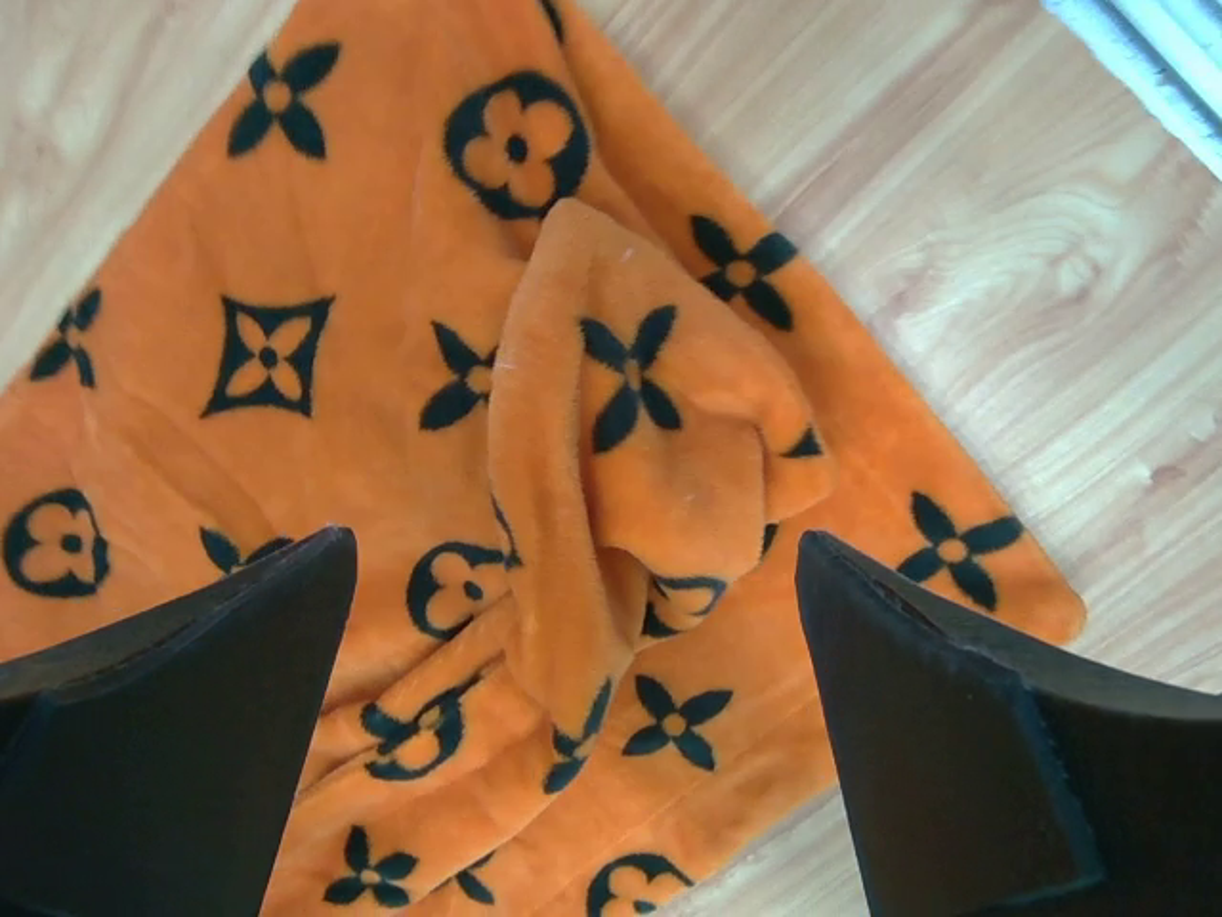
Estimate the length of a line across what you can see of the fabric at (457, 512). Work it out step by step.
Real size ≈ 37.2 cm
Edge pixels: (161, 189), (753, 836)
Apparent size = √((753 − 161)² + (836 − 189)²) = 877 px
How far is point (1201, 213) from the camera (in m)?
0.259
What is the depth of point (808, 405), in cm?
28.9
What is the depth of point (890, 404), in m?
0.280
